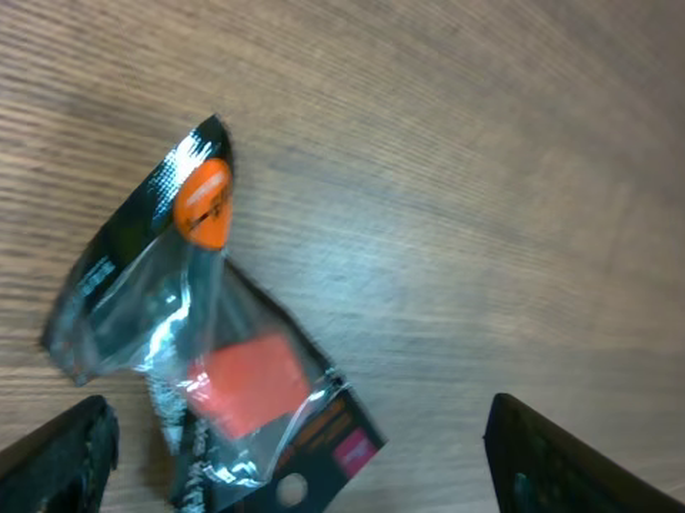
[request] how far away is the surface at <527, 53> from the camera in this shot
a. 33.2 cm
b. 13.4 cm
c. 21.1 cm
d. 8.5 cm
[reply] c
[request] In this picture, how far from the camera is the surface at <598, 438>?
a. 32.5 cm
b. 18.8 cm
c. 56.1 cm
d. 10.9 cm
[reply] a
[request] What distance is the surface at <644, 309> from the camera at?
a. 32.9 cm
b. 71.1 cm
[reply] a
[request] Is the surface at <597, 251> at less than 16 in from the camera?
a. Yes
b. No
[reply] a
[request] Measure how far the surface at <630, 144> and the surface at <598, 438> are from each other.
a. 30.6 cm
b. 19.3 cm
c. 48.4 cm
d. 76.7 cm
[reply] b
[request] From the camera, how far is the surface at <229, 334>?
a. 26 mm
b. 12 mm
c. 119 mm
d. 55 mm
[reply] c
